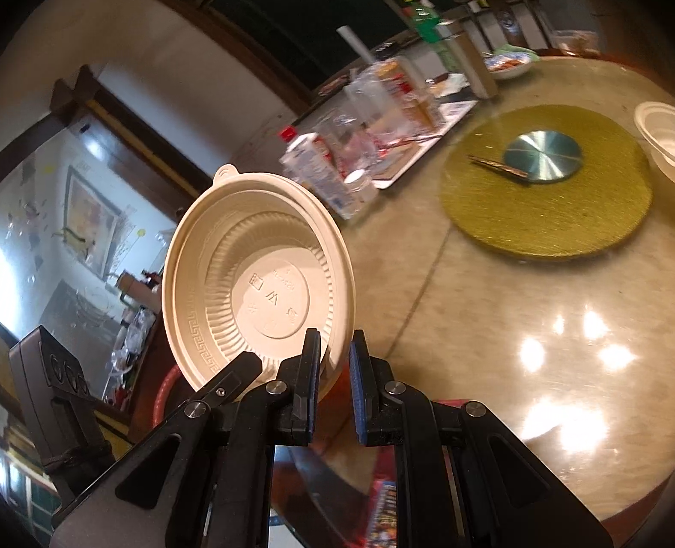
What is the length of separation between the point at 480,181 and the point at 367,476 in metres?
0.375

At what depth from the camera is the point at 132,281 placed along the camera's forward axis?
0.928m

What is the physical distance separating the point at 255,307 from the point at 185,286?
0.185ft

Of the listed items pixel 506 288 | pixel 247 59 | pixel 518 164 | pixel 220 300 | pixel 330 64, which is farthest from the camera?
pixel 330 64

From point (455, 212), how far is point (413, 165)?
0.214 metres

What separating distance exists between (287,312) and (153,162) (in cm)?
163.3

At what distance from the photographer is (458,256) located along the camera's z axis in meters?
0.291

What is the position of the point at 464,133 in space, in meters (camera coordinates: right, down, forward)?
(0.244, -0.267, 0.410)

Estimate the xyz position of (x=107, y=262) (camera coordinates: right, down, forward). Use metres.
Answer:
(-1.127, -0.056, 0.931)

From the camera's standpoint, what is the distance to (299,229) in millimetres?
163

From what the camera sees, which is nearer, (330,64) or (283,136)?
(283,136)

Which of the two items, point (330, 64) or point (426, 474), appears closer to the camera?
point (426, 474)

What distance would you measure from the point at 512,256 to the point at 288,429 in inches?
10.14

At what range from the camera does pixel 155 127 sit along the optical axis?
4.362 ft

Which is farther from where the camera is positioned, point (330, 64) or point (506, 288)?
point (330, 64)

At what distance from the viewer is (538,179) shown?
23.0cm

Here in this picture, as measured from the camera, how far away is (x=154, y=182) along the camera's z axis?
1.236 metres

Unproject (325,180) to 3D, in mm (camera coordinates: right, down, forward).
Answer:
(-19, -151, 411)

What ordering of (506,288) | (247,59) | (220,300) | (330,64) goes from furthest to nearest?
(330,64) > (247,59) > (506,288) > (220,300)

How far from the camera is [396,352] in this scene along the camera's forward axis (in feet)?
0.903

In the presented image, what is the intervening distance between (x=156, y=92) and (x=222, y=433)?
2055 mm

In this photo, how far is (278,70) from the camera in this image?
4.084ft

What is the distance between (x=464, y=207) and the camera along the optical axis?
0.979ft
